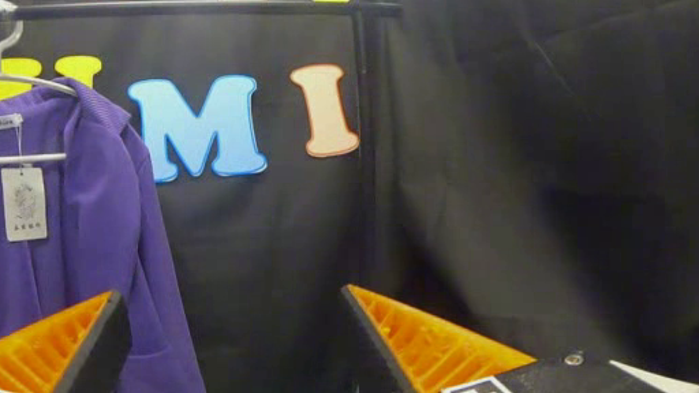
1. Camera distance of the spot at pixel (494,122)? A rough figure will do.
approx. 94 centimetres
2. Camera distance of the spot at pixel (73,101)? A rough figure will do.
approx. 41 centimetres
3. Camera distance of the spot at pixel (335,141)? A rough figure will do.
approx. 123 centimetres
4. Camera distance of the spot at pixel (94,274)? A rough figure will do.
approx. 43 centimetres
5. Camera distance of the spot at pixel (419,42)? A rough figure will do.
approx. 119 centimetres
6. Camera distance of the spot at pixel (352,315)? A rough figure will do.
approx. 16 centimetres
